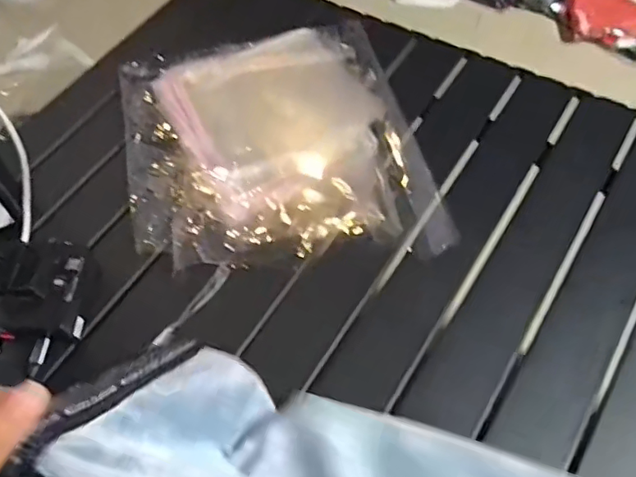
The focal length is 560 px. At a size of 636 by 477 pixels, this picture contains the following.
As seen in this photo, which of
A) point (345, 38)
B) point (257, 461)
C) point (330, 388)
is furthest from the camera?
point (345, 38)

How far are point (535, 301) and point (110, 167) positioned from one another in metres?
0.40

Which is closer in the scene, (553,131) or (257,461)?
(257,461)

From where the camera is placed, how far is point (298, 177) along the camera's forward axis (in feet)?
1.68

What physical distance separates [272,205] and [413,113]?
0.574 feet

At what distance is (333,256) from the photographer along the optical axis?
47.8 centimetres

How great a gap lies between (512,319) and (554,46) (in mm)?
1005

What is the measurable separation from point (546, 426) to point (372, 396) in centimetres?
12.1

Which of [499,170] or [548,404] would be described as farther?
[499,170]

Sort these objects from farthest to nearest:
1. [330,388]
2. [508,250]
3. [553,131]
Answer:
[553,131] → [508,250] → [330,388]

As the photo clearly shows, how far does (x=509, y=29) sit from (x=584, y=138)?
84.0cm

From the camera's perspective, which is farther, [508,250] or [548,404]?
[508,250]

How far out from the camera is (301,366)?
1.400ft

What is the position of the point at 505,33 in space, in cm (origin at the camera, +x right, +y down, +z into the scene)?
(40.4, -44.9, 128.2)

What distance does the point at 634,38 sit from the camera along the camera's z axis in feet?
4.10

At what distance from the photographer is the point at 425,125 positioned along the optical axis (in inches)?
21.88

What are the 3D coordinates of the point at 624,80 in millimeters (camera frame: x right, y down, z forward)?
(603, -313, 1182)

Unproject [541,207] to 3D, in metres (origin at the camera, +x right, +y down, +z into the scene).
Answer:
(0.193, -0.027, 0.510)

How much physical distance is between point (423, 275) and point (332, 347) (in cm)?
9.8

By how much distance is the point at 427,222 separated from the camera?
1.625ft

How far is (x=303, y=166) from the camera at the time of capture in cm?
51.7

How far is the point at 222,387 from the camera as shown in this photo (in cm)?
36.7

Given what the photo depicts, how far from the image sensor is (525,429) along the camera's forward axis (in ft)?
1.33
